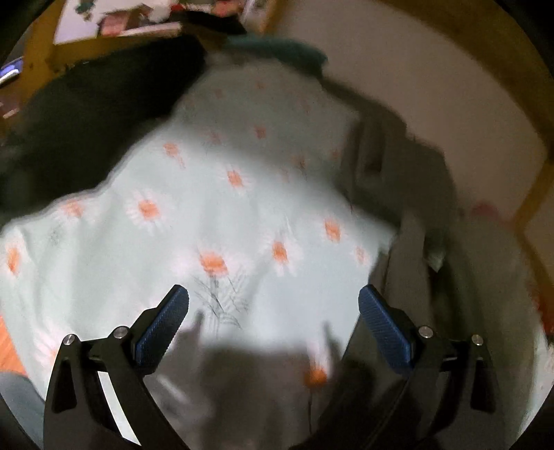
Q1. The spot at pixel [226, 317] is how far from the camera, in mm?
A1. 156

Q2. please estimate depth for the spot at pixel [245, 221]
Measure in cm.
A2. 24.5

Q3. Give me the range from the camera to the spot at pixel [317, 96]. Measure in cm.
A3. 49.9

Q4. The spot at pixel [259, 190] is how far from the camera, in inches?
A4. 11.9

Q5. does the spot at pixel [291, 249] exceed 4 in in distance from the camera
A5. yes

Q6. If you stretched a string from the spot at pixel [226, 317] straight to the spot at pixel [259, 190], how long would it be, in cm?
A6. 19.4

